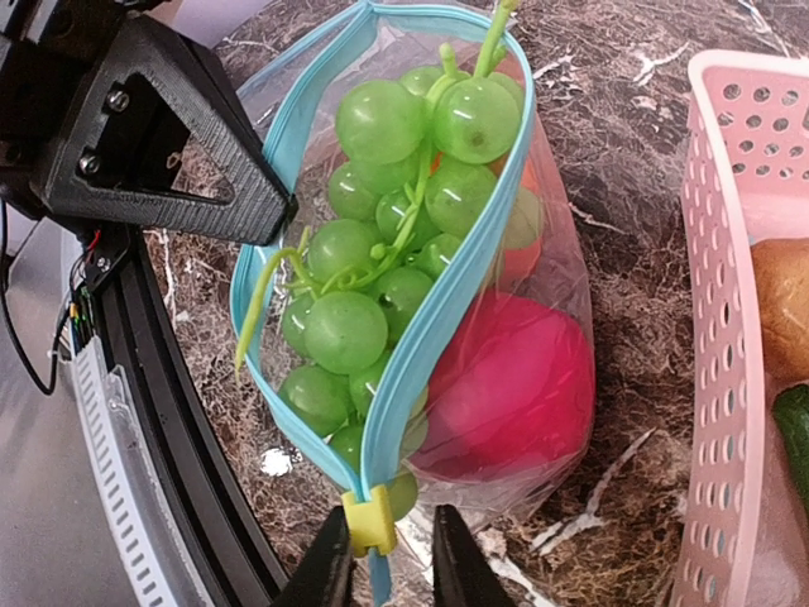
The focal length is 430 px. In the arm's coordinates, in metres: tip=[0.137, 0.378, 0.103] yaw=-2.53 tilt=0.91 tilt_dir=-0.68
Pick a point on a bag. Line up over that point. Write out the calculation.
Bag: at (448, 388)
Where the gripper would land: (394, 524)
Offset right in the image ≈ 0.011 m
Offset up in the image ≈ 0.035 m
Image right, in the arm's axes = (cos(yaw), sin(yaw)) = (cos(-2.53), sin(-2.53)) = (-0.819, -0.574)
Image up, in the arm's axes = (-sin(yaw), cos(yaw)) = (0.574, -0.819)
Move = offset right * image right + offset up * image up = 0.011 * (-0.819, -0.574) + 0.035 * (0.574, -0.819) = (0.011, -0.035) m
Goal = tip + move = (0.137, 0.378) + (0.011, -0.035) = (0.148, 0.343) m
Distance to move = sqrt(0.011^2 + (-0.035)^2) = 0.037 m
Lined up before moving (within 0.02 m)? 0.037 >= 0.02, so no
